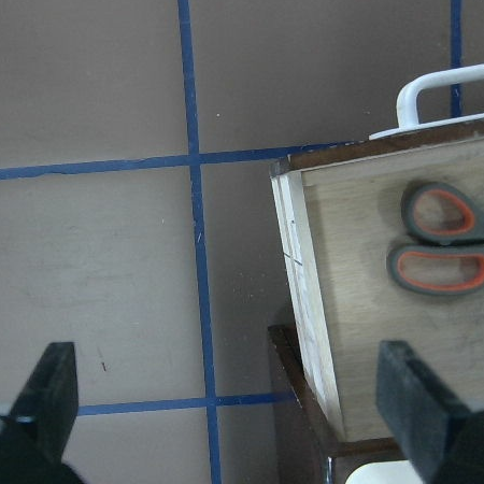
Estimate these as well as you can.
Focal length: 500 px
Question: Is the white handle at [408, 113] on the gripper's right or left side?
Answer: Right.

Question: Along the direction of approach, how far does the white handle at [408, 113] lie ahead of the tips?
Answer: 17.2 centimetres.

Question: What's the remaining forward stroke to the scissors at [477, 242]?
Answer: 19.4 centimetres.

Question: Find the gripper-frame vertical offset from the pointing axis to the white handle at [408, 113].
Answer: Up by 7.4 centimetres.

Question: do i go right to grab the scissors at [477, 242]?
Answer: Yes.

